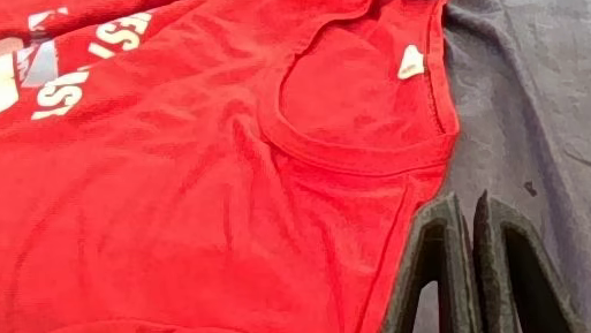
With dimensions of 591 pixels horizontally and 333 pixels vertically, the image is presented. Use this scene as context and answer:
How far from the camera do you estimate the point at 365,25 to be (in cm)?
47.7

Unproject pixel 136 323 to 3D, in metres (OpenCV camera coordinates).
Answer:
(-0.064, 0.065, 0.312)

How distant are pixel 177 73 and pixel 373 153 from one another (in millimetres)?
150

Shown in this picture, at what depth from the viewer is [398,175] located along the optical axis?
13.65 inches

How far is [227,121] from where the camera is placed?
1.344ft

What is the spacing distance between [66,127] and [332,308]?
0.617 ft

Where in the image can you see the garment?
(66, 210)

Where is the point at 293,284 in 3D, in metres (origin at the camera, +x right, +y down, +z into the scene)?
(0.000, 0.050, 0.314)

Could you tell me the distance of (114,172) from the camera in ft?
1.238

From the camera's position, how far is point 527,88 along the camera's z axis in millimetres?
363

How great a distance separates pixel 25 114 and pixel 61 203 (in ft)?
0.275

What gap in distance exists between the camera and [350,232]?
336mm

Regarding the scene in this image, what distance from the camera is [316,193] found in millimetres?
361

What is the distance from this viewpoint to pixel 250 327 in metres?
0.305

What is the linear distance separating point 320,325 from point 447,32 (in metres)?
0.218
